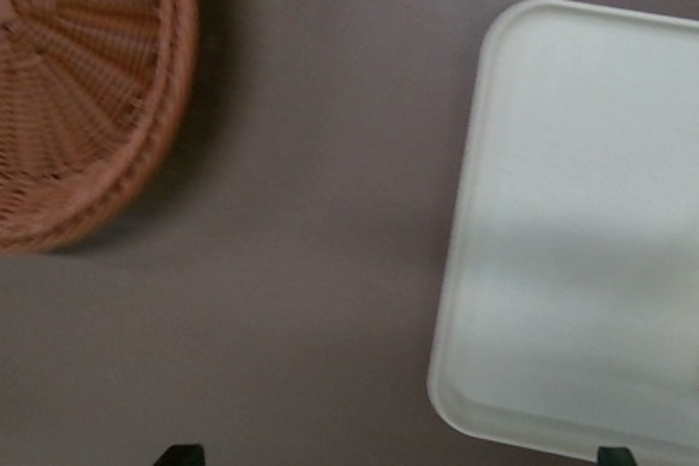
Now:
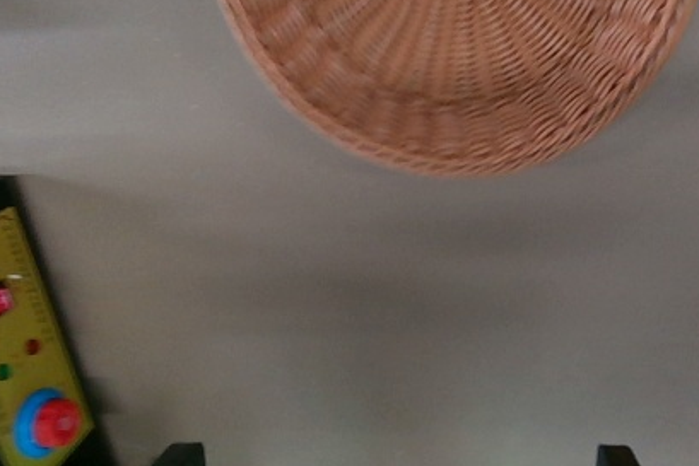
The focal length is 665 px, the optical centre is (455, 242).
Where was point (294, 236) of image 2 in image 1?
out of view
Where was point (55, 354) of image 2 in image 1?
out of view
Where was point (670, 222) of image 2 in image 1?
[216, 352]
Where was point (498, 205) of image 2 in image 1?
[44, 294]
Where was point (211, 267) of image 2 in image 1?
out of view
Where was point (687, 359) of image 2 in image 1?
out of view
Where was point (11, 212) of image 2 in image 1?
out of view
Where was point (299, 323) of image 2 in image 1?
out of view
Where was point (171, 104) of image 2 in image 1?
out of view
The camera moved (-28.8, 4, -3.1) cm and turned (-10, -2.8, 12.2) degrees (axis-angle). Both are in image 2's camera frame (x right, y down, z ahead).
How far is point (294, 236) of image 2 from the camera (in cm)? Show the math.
Same point in image 1: out of view, so can't triangulate
Estimated depth ≈ 53.5 cm
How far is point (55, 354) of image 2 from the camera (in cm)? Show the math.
Same point in image 1: out of view, so can't triangulate
Estimated depth ≈ 57.9 cm
